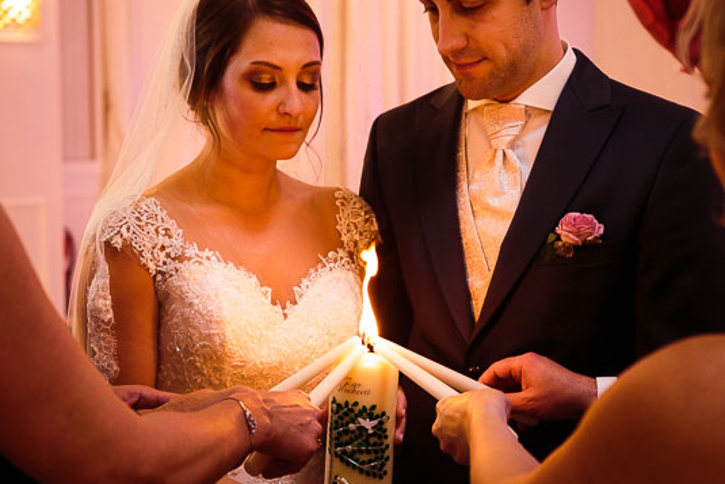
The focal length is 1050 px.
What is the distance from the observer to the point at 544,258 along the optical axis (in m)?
2.40

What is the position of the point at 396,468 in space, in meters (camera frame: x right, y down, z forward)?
(0.08, 0.57, 2.62)

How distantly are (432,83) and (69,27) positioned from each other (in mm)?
3314

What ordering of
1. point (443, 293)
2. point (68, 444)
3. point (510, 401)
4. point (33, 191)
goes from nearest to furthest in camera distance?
point (68, 444)
point (510, 401)
point (443, 293)
point (33, 191)

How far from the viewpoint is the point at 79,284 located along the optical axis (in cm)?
262

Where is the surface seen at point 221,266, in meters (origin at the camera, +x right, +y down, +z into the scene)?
(-0.34, 0.06, 2.54)

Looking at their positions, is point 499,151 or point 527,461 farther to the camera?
point 499,151

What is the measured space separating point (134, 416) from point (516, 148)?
4.84 ft

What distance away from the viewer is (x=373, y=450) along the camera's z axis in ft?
5.80

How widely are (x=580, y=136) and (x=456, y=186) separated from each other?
1.05 feet

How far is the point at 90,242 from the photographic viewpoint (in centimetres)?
252

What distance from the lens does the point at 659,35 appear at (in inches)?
101

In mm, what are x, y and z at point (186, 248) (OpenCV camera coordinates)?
(-426, 16, 2522)

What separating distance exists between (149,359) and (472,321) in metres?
0.76

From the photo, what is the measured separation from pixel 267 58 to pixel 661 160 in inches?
38.1

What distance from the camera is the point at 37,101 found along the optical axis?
6.94 metres

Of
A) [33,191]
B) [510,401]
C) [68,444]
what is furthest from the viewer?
[33,191]

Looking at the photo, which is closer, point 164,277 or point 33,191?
point 164,277

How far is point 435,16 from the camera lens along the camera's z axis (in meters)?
2.69

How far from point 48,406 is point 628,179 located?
154 cm

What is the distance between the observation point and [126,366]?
2440 millimetres

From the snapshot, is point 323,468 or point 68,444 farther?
point 323,468

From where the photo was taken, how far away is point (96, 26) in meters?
7.97
